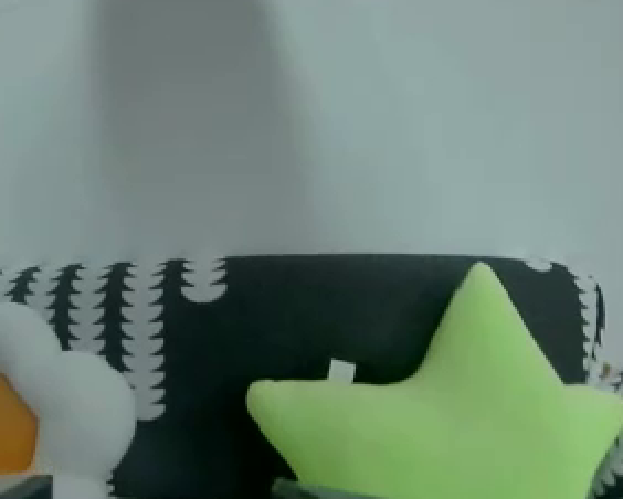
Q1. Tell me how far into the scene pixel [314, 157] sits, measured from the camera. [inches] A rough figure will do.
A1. 15 in

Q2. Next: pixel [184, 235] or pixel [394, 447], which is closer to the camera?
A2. pixel [394, 447]

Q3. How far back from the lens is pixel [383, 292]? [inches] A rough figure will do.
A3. 14 in

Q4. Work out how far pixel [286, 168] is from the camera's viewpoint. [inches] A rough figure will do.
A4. 15 in

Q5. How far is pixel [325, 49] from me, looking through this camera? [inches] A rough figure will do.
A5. 15 in

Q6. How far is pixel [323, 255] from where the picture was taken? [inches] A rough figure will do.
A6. 15 in

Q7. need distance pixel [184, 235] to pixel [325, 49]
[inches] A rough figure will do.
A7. 10 in

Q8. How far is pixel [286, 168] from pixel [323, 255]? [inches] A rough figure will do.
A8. 4 in

